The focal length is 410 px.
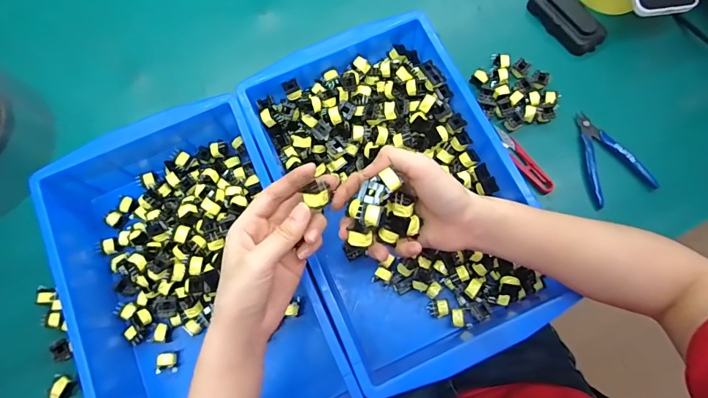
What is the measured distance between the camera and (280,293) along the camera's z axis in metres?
0.336

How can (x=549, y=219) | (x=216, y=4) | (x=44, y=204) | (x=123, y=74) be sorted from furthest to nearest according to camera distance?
(x=216, y=4)
(x=123, y=74)
(x=44, y=204)
(x=549, y=219)

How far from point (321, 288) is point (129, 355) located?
0.236m

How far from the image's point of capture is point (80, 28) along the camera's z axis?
0.606m

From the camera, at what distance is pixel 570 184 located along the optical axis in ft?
1.622

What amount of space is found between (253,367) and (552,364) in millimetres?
445

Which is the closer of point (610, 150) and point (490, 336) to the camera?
point (490, 336)

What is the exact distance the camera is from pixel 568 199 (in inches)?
19.41

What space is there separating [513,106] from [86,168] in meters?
0.512

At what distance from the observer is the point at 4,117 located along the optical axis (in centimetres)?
54.7

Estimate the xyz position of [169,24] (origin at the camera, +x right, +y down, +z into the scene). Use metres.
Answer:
(-0.303, -0.288, 0.677)

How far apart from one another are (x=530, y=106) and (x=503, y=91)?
37mm

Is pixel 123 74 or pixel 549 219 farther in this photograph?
pixel 123 74

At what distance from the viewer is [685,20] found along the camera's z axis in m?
0.527

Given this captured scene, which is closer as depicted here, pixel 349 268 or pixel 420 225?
pixel 420 225

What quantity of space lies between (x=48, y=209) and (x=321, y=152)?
0.973ft

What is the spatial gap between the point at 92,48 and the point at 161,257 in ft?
1.258

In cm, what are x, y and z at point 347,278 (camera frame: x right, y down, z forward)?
(-0.7, 9.3, 48.0)

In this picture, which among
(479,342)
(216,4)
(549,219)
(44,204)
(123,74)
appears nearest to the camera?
(549,219)

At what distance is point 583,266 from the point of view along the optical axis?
35.2cm

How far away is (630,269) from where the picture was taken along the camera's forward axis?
341 millimetres

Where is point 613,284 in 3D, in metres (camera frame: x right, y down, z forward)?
(0.223, 0.073, 0.351)

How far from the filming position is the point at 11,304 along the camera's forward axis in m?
0.514
